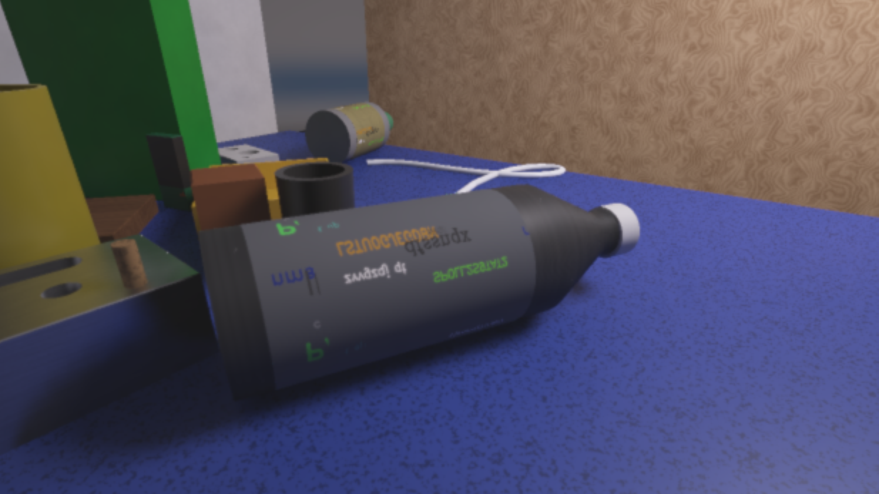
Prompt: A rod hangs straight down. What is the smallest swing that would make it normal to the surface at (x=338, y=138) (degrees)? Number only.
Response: 90

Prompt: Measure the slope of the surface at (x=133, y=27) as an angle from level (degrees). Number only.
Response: 90

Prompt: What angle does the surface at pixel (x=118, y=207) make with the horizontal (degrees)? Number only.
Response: 0

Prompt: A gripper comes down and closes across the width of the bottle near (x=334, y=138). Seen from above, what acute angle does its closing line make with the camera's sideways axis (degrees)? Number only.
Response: 22

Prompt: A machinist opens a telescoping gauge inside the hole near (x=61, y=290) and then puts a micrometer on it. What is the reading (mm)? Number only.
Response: 13

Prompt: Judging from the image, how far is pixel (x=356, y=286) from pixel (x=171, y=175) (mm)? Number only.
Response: 301

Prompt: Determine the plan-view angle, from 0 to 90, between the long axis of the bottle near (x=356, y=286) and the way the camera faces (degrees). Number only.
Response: 62

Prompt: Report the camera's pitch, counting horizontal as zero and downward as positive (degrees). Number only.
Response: 24

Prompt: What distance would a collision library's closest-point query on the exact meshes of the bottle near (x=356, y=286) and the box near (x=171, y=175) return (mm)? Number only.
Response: 220

